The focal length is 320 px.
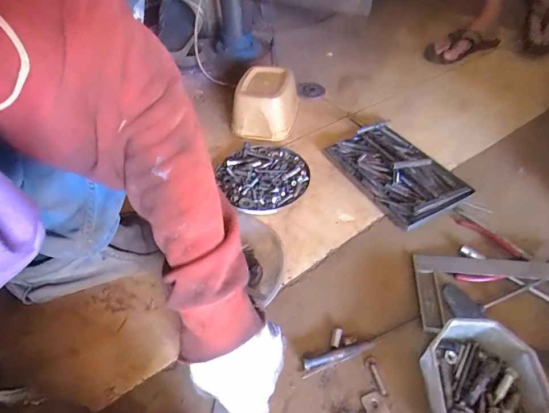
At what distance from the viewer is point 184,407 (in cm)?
39.2

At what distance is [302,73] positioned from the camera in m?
0.991

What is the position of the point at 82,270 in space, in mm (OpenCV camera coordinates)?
(-265, 87, 442)

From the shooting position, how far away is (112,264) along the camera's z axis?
1.484ft

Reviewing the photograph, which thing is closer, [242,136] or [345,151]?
[345,151]

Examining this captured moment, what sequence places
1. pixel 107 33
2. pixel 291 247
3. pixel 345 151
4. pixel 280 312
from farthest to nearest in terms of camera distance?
1. pixel 345 151
2. pixel 291 247
3. pixel 280 312
4. pixel 107 33

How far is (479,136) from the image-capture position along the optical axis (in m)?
1.062

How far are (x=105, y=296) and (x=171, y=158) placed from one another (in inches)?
12.67

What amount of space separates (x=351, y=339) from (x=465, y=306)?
17.1 centimetres

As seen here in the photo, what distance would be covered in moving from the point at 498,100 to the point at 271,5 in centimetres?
72.0

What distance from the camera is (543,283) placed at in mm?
473

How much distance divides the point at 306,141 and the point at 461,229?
35.3cm

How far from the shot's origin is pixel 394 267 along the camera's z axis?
0.503 metres

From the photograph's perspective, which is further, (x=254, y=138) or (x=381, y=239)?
(x=254, y=138)

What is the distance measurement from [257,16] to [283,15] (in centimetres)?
9.9

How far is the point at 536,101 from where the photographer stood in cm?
87.8

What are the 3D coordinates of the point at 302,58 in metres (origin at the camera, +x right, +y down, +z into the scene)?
(0.084, -0.451, 0.980)

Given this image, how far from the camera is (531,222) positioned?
569 mm

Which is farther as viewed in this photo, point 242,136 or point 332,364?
point 242,136

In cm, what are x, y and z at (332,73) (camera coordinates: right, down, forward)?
(17.0, -38.7, 93.4)

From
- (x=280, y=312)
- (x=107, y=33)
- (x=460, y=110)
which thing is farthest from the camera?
(x=460, y=110)

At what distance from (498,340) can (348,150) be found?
401 millimetres

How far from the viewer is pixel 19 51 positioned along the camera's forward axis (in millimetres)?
198
